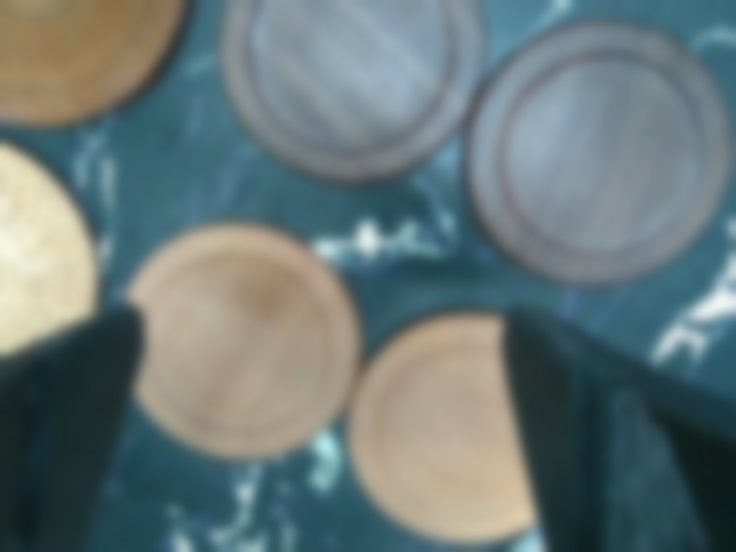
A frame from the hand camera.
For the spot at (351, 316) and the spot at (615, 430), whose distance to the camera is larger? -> The spot at (351, 316) is farther.
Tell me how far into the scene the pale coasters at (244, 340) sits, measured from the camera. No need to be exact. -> Maybe 23 cm.
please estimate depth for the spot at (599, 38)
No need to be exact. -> Somewhere near 20 cm.
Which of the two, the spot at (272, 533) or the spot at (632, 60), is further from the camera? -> The spot at (272, 533) is farther.
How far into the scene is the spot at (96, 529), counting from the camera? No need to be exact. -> 25 cm, roughly.
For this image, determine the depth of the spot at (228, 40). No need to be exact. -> It's roughly 20 cm from the lens.
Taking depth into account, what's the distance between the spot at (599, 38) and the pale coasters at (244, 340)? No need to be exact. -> About 16 cm.
